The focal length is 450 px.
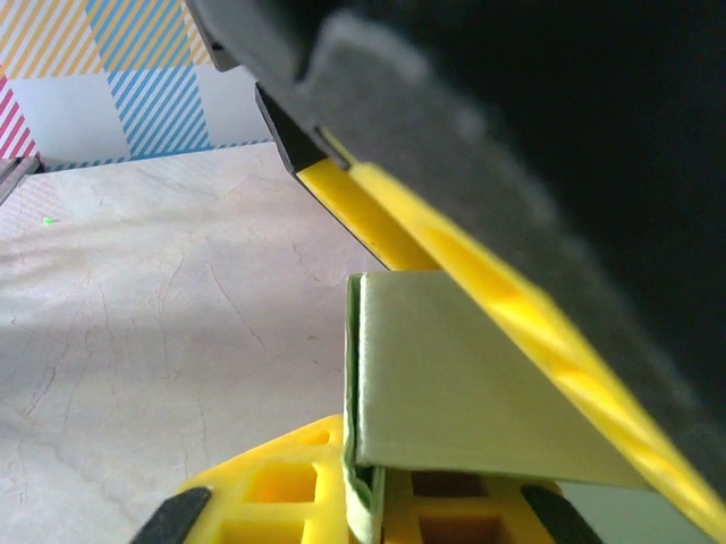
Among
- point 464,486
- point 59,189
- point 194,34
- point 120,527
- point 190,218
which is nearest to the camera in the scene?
point 464,486

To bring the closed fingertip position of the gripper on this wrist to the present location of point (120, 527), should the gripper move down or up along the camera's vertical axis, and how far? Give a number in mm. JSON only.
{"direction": "down", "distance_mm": 47}

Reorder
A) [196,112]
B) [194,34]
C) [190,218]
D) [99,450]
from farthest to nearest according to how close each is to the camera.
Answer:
[196,112], [194,34], [190,218], [99,450]

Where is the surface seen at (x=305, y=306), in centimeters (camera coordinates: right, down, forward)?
(-2.8, 1.7, 23.7)

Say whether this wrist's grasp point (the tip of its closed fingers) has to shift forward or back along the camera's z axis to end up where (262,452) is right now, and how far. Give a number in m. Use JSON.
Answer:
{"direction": "back", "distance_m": 0.018}

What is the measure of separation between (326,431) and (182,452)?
10.7 centimetres

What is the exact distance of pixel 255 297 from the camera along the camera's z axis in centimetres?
24.5

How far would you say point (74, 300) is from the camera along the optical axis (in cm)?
24.7

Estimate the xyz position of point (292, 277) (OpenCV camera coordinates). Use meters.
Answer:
(-0.038, 0.002, 0.260)

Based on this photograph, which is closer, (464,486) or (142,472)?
(464,486)

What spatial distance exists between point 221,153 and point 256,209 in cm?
14.7

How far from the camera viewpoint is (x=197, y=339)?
0.713 feet

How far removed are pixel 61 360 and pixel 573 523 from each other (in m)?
0.225

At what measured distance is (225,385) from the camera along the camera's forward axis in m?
0.192

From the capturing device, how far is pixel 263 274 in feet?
0.864

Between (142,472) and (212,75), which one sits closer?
(142,472)

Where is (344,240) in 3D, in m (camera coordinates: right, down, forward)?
(-0.009, -0.022, 0.293)

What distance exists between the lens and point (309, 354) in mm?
206

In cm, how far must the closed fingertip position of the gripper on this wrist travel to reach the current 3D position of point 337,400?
9.3

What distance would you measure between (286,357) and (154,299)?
0.305ft

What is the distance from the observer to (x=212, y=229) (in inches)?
12.34

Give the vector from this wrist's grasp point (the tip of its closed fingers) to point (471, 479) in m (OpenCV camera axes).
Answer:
(0.016, -0.004, -0.026)

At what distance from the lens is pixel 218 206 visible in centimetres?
34.5

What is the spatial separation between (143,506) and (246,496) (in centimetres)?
11.2

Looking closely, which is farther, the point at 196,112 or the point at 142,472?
the point at 196,112

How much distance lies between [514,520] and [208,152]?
463mm

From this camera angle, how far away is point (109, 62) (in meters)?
0.442
